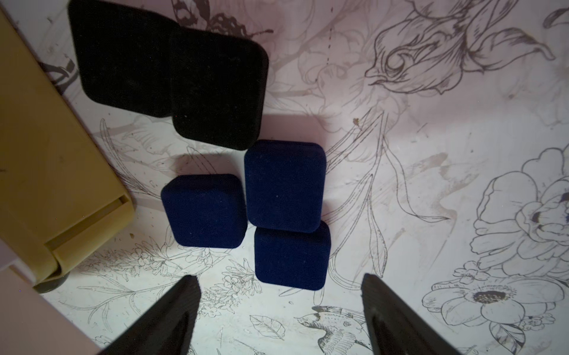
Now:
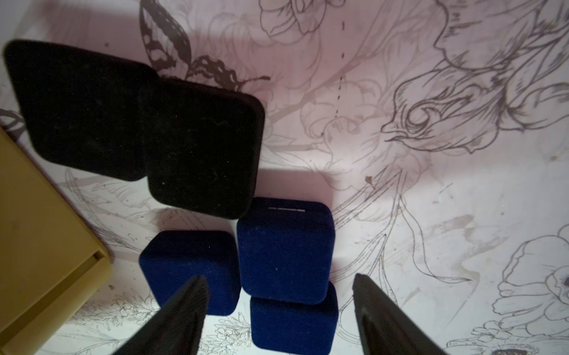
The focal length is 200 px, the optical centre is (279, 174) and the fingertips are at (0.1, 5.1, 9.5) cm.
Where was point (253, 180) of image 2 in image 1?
[259, 112]
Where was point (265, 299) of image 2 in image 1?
[268, 229]
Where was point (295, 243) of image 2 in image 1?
[293, 169]
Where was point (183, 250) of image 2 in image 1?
[198, 185]
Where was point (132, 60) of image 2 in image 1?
[162, 15]
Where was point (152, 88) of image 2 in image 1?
[180, 31]
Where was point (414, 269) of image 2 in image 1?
[399, 208]
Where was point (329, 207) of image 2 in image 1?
[323, 148]
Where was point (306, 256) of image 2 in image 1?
[302, 183]
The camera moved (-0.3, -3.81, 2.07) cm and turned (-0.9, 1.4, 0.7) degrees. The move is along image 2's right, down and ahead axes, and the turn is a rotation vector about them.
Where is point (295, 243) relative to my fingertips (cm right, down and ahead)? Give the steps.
In image 1: (293, 169)
Lens distortion: small
With the camera's turn undone = (293, 169) rotated by (0.9, -1.4, -0.7) degrees = (288, 166)
Shift in y = 166 - 243 = -77 px
Pixels from centre = 166 - 174 = -8 px
Depth = (focal length * move down - pixels from centre * move ahead) / shift = (200 * (-3.81) - (-8) * 2.07) / (-77) = (-762 - (-16.56)) / (-77) = -745.44 / (-77) = 9.7 cm
Right of the camera: about 0.8 cm
Down from the camera: about 3.1 cm
Offset = (right, down, depth) - fingertips = (0.8, 3.1, 9.7) - (0.1, 5.1, 9.5) = (0.7, -2.0, 0.2) cm
Is that point where the fingertips would close? maybe
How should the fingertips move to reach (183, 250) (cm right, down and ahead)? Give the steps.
In image 1: (198, 185)
Lens distortion: small
With the camera's turn undone = (198, 185) rotated by (0.9, -1.4, -0.7) degrees = (192, 183)
Shift in y = 183 - 250 = -67 px
Pixels from centre = 183 - 174 = 9 px
Depth = (focal length * move down - pixels from centre * move ahead) / shift = (200 * (-3.81) - 9 * 2.07) / (-67) = (-762 - 18.63) / (-67) = -780.63 / (-67) = 11.7 cm
Right of the camera: about -5.6 cm
Down from the camera: about 4.2 cm
Offset = (right, down, depth) - fingertips = (-5.6, 4.2, 11.7) - (0.1, 5.1, 9.5) = (-5.7, -0.9, 2.2) cm
Is that point where the fingertips would close? no
